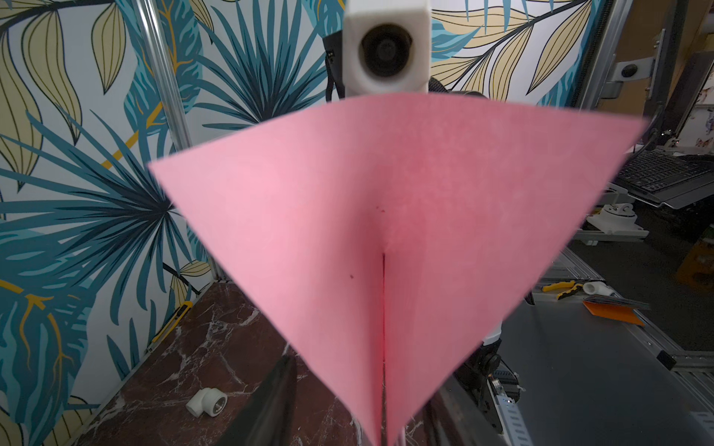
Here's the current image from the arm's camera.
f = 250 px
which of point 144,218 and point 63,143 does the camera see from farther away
point 144,218
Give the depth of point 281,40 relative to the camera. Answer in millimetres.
599
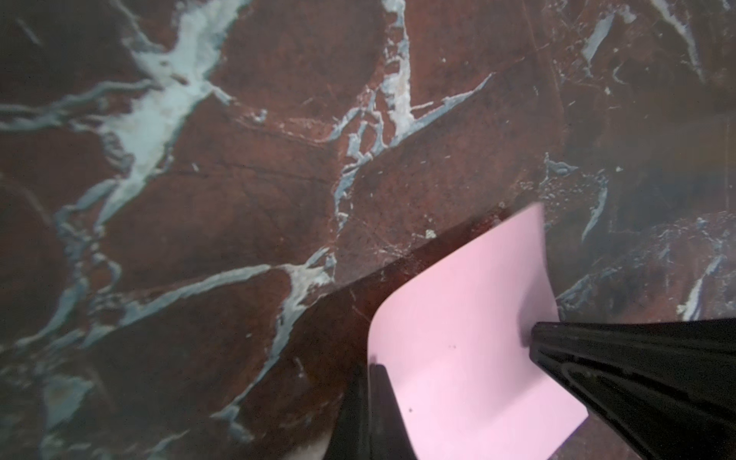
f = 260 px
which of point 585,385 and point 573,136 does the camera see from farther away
point 573,136
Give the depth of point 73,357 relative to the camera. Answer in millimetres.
74
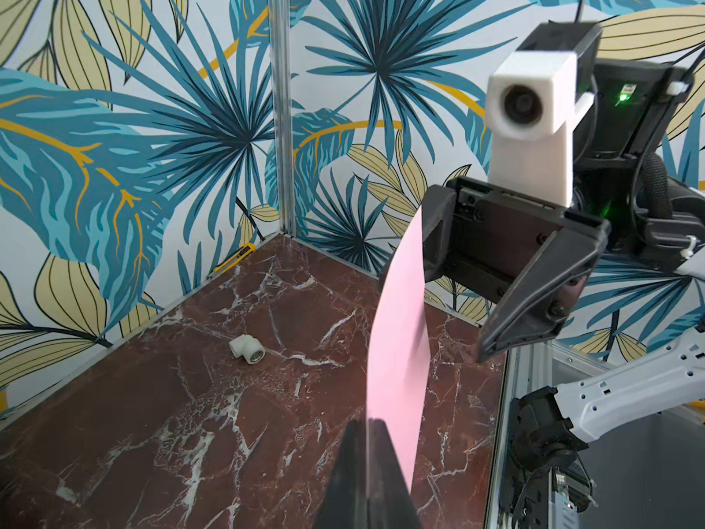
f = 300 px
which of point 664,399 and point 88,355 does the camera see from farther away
point 88,355
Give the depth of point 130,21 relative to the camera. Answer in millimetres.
472
